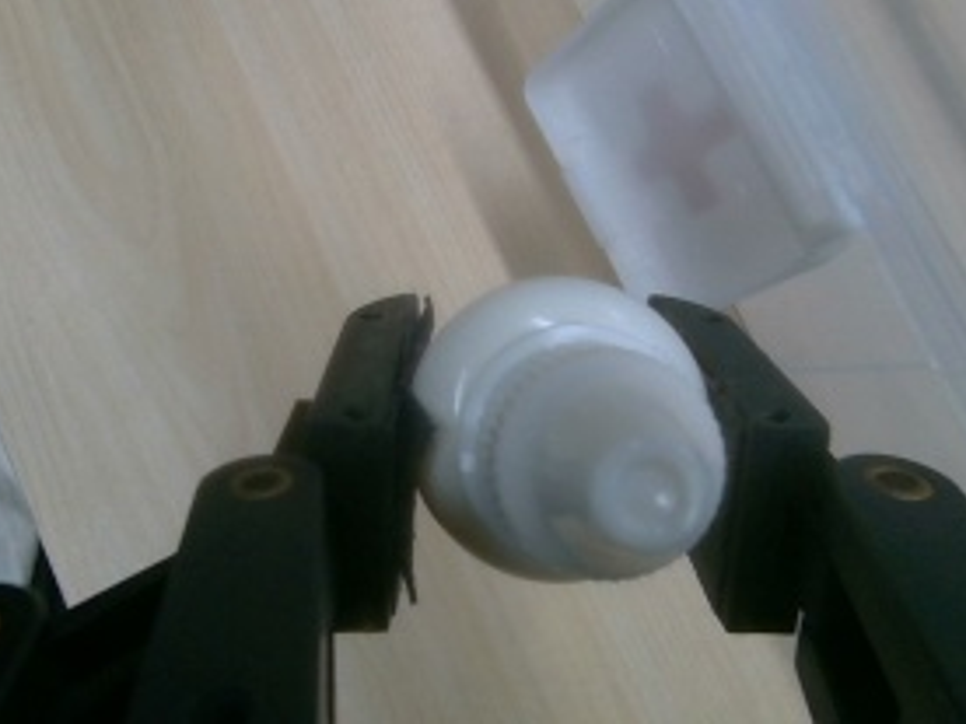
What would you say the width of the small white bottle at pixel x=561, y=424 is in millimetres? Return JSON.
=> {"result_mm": 29}
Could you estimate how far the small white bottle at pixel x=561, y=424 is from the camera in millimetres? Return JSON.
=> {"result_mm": 72}
